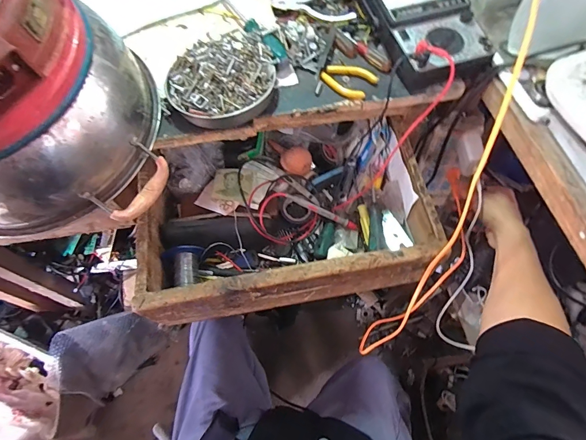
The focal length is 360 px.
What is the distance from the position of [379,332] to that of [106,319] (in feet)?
2.56

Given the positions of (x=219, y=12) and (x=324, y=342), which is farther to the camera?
(x=324, y=342)

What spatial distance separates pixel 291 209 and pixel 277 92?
190 millimetres

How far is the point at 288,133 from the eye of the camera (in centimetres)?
61.7

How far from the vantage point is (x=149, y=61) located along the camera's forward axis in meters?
0.49

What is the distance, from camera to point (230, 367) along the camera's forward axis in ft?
2.02

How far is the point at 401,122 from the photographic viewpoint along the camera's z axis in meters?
0.53

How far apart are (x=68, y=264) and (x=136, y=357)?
0.34m

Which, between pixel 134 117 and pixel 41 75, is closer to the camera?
pixel 41 75

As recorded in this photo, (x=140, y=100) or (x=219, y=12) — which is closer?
(x=140, y=100)

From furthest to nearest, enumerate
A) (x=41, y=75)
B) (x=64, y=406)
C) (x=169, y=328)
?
(x=169, y=328)
(x=64, y=406)
(x=41, y=75)

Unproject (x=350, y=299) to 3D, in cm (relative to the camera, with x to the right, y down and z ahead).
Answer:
(18.1, 24.7, 113.3)

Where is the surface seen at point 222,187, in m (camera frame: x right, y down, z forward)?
(-0.108, -0.049, 0.552)

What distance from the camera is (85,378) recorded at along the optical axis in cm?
96.7

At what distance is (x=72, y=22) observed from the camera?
0.34 metres

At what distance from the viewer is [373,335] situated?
42.02 inches

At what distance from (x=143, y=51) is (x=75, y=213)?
0.812ft

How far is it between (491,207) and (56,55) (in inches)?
22.23

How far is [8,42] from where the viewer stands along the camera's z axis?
0.28m

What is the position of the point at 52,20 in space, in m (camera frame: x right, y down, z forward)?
(-0.210, -0.174, 0.316)

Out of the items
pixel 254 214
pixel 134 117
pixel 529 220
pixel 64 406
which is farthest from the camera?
pixel 64 406

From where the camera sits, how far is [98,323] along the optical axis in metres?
1.00

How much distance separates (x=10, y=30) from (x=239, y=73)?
236mm
